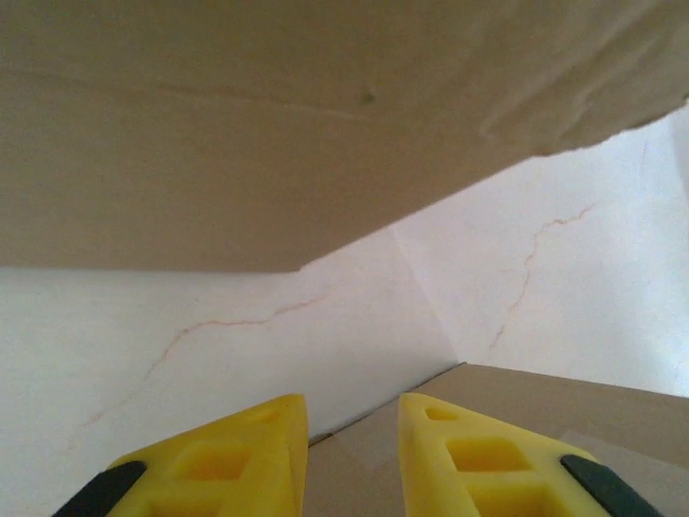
### what depth is the spot at pixel (360, 350) at
(Unit: centimetres)
Looks like 22.8 centimeters.

### Could you check which is nearer to the camera, the spot at pixel (672, 291) or the spot at pixel (379, 410)?
The spot at pixel (379, 410) is the nearer one.

### In three-dimensional space, how far apart are the spot at pixel (652, 309) and the spot at pixel (293, 400)? (Unit: centimetres)
I get 35.2 centimeters.

### How far into the scene is the spot at pixel (18, 346), counting from the camera? (Unit: centimetres)
Estimated at 17.0 centimeters.

### Between the spot at pixel (41, 391) and the spot at pixel (672, 291), what's the distance? (Unit: centimetres)
I get 42.8 centimeters.

### Depth reading at the spot at pixel (652, 309)? (Unit: centimetres)
Approximately 33.0 centimeters.

### Depth to the spot at pixel (293, 400), please. (Unit: centimetres)
The camera is 8.6 centimeters from the spot at pixel (293, 400).

### Compute the depth of the spot at pixel (41, 391) in camera coordinates. (Unit: centimetres)
The spot at pixel (41, 391) sits about 17.1 centimeters away.

